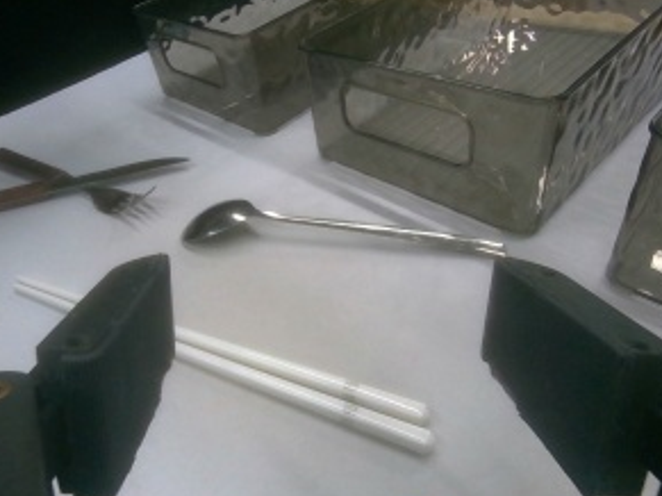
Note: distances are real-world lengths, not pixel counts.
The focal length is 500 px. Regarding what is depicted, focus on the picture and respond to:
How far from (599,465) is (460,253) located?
0.617 ft

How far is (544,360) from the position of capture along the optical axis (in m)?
0.085

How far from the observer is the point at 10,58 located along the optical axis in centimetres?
103.4

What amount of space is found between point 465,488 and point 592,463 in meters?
0.112

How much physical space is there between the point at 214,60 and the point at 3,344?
9.22 inches

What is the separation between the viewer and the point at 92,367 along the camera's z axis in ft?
0.200

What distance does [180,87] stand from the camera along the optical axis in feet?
1.362

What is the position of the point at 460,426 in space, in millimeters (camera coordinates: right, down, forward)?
(48, 68, 191)

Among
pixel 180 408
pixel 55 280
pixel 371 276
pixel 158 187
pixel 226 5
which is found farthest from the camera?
pixel 226 5

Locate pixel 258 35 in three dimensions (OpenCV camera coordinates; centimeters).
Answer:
(-4.8, -14.0, 32.4)

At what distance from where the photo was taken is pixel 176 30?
1.203 ft

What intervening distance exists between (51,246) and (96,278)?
0.055m

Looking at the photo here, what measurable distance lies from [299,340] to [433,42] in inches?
10.62

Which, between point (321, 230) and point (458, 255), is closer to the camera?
point (458, 255)

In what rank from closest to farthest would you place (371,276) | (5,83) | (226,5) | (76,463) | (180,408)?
1. (76,463)
2. (180,408)
3. (371,276)
4. (226,5)
5. (5,83)

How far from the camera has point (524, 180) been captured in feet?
0.782

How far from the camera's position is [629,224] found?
21.1 cm

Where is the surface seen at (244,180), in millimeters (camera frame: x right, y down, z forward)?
(-59, -45, 331)

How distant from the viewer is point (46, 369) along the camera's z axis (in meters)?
0.062

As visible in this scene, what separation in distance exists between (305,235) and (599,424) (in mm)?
218

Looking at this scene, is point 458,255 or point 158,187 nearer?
point 458,255

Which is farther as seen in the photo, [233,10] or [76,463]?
[233,10]

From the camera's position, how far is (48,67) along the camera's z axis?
1.077 meters
